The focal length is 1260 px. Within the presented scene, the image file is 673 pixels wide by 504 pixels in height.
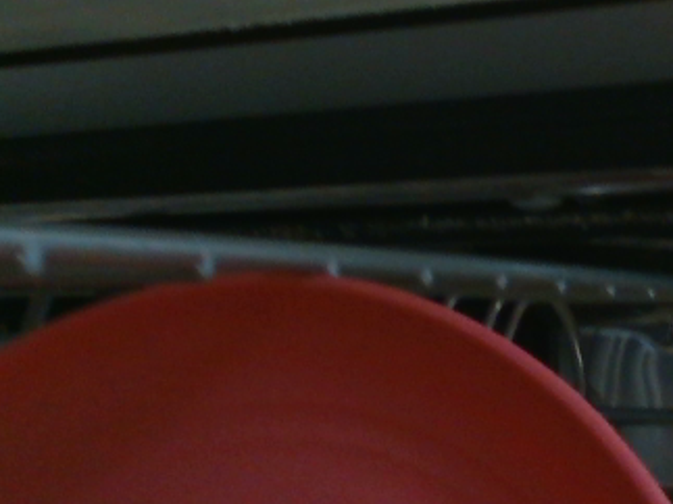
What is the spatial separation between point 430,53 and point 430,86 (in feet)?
0.035

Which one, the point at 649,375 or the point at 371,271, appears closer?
the point at 371,271

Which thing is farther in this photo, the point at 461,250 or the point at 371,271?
the point at 461,250

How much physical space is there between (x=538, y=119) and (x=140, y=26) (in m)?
0.122

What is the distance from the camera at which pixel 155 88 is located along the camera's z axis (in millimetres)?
432

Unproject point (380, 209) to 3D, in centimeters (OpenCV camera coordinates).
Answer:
(1.4, -1.4, 42.0)

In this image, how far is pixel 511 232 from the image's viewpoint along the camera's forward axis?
0.406 meters

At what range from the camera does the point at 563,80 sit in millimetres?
367

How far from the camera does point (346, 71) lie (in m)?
0.398

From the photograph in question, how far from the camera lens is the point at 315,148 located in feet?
1.344

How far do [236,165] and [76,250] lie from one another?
277 millimetres

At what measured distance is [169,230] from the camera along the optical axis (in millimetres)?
464

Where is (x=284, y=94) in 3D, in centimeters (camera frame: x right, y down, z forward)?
(-1.7, -5.1, 41.2)

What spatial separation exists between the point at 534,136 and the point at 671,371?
104 mm

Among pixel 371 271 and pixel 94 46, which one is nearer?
pixel 371 271

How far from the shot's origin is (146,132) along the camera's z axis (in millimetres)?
445

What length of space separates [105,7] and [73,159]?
112 mm

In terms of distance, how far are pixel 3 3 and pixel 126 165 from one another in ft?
0.338

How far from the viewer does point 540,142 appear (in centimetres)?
36.9

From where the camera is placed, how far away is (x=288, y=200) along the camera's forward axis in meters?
0.425

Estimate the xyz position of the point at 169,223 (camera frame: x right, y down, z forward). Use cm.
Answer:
(-5.9, -1.0, 46.2)
